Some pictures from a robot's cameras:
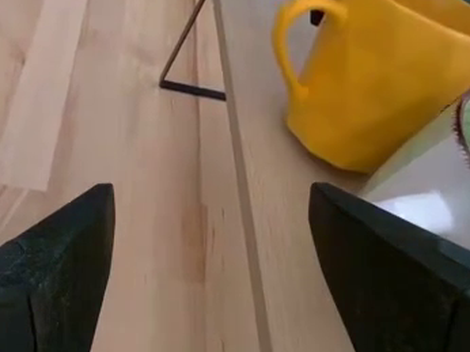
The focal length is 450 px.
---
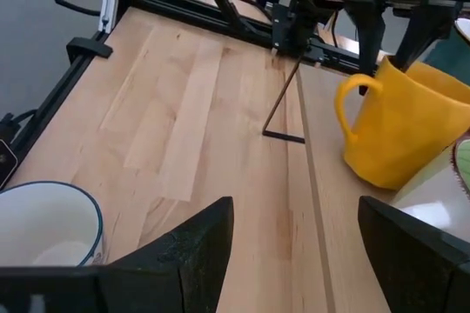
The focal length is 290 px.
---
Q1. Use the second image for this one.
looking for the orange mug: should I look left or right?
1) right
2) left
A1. 1

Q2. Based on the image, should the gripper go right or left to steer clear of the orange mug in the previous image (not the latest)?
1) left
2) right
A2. 1

